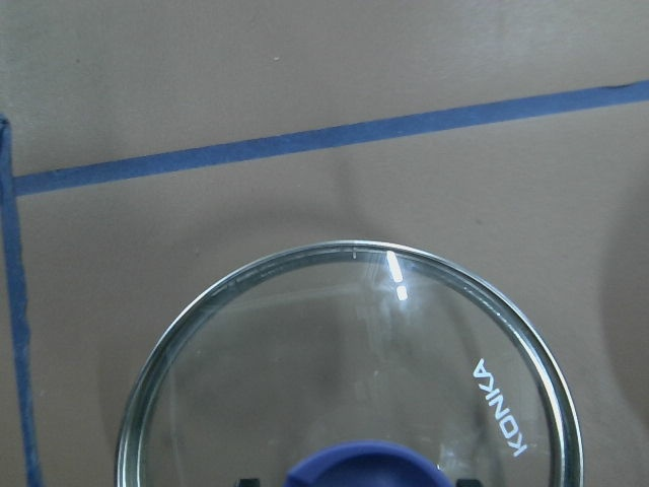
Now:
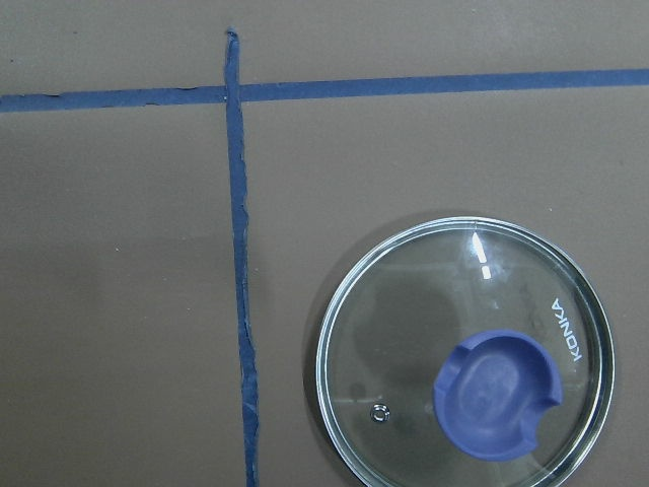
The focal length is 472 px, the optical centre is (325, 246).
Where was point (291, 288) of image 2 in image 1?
[83, 413]
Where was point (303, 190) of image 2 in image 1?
[91, 293]
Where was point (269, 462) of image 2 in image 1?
out of view
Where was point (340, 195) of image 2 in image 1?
[134, 295]
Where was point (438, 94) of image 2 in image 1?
[245, 164]
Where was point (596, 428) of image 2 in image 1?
out of view
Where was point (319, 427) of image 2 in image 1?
out of view
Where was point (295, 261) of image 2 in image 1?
[86, 379]
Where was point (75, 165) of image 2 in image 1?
out of view
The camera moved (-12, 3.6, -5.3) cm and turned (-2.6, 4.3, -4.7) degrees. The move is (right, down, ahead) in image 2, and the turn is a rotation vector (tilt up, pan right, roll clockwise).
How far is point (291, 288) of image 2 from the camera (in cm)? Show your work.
Same point in image 1: (83, 413)
Lens distortion: small
Corrected for the turn = (83, 413) rotated by (2.6, -4.3, 4.7) degrees = (28, 374)
Shift in x = 28 - 291 = -263 px
Pixels from centre = 28 - 325 = -297 px
Depth = (focal length * move right - pixels from centre * move ahead) / shift = (472 * (-12) - (-297) * (-5.3)) / (-263) = (-5664 - 1574.1) / (-263) = -7238.1 / (-263) = 27.5 cm
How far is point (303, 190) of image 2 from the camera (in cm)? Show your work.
Same point in image 1: (91, 293)
Lens distortion: small
Corrected for the turn = (91, 293) rotated by (2.6, -4.3, 4.7) degrees = (43, 251)
Shift in x = 43 - 303 = -260 px
Pixels from centre = 43 - 325 = -282 px
Depth = (focal length * move right - pixels from centre * move ahead) / shift = (472 * (-12) - (-282) * (-5.3)) / (-260) = (-5664 - 1494.6) / (-260) = -7158.6 / (-260) = 27.5 cm
